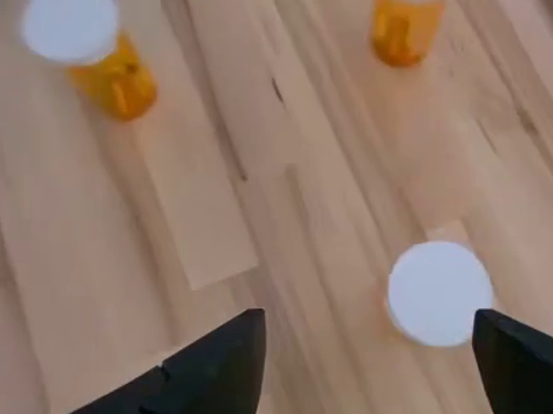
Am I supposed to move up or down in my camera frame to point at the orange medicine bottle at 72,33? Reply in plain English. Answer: For pointing at the orange medicine bottle at 72,33, the required shift in the wrist image is up.
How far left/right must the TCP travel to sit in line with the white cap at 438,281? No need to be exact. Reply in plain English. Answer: The off-center distance of the white cap at 438,281 from the gripper centerline is 0.03 m to the right.
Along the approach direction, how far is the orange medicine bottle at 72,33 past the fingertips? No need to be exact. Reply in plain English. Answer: Looking down the gripper's axis, the fingertips are behind the orange medicine bottle at 72,33 by 0.15 m.
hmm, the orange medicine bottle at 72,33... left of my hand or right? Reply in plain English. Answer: To bring the tool in line with the orange medicine bottle at 72,33, nudge it left.
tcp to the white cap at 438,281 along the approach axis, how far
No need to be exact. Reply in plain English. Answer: The along-axis distance from the fingertips to the white cap at 438,281 works out to 0.08 m.
